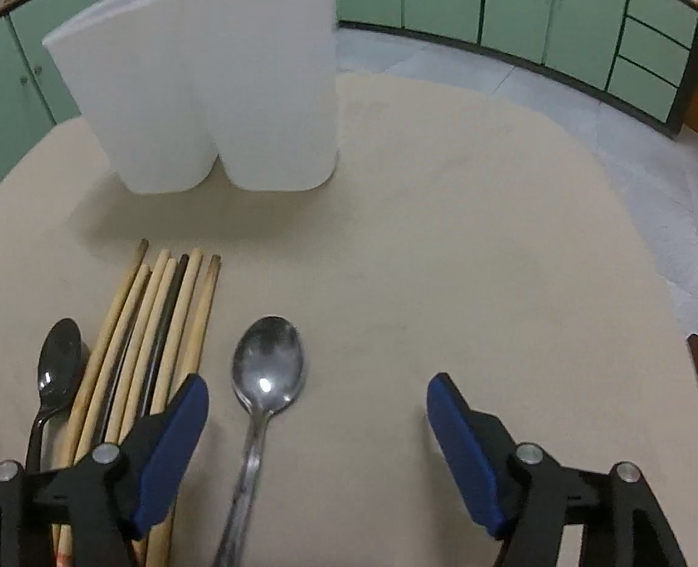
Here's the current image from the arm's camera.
Can the camera see the black spoon right now? Answer: yes
Which is the more distant of pixel (142, 218) and pixel (578, 21)? Answer: pixel (578, 21)
Pixel (476, 304) and pixel (155, 474): distance? Round it. Answer: ~13 cm
Depth reading at the white two-compartment utensil holder located at (219, 84)? Round it. Answer: ~14 cm
Give a pixel on the round beige table, and its distance along the optical axis in centimetres. Answer: (438, 230), 18 cm
20 cm — is the steel spoon closer than that to the camera? Answer: yes
